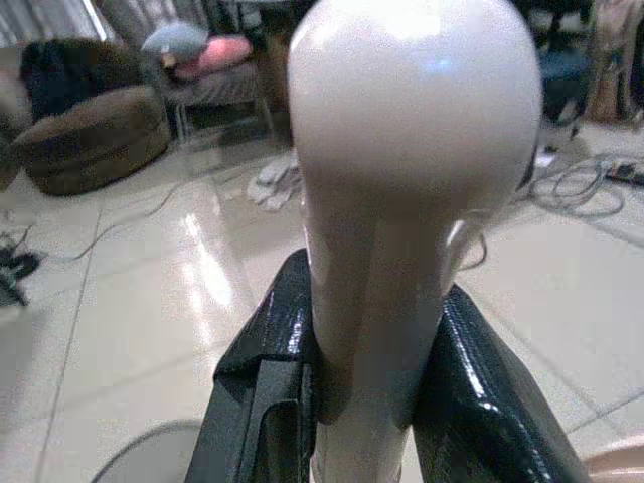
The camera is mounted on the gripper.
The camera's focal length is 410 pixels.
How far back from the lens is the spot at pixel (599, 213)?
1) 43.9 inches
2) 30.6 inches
1

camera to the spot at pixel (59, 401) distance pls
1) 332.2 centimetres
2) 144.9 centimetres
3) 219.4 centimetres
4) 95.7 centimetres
4

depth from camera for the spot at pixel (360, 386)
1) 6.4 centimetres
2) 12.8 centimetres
1

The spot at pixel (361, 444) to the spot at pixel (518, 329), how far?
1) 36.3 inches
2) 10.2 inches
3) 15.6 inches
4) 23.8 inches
1

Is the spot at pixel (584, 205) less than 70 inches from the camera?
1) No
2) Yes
2

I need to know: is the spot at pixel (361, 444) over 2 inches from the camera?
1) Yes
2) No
1

